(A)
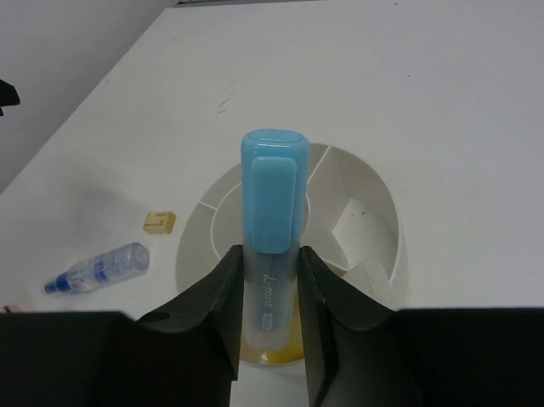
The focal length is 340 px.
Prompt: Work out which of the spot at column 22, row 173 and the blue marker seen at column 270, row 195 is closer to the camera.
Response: The blue marker seen at column 270, row 195.

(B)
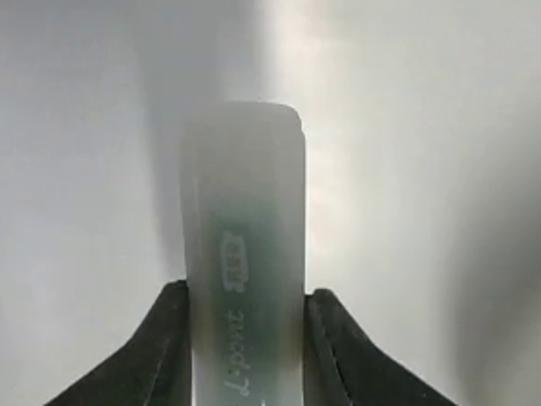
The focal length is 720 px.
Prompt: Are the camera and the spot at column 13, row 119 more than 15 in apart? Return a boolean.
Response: False

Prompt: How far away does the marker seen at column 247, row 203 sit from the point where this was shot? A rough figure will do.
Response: 5 in.

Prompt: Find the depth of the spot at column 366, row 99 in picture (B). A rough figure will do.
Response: 9 in.

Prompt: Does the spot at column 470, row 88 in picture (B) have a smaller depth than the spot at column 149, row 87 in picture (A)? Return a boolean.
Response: True

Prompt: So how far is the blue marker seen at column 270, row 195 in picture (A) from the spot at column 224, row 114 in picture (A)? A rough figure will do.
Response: 14 in.

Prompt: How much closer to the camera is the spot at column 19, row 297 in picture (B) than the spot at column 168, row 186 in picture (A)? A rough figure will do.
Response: 7 in.

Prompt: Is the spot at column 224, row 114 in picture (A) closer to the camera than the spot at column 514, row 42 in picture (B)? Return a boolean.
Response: False

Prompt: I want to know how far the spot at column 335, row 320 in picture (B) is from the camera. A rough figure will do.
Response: 5 in.

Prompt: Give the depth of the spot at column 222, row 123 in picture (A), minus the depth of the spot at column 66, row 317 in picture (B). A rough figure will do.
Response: 7 in.

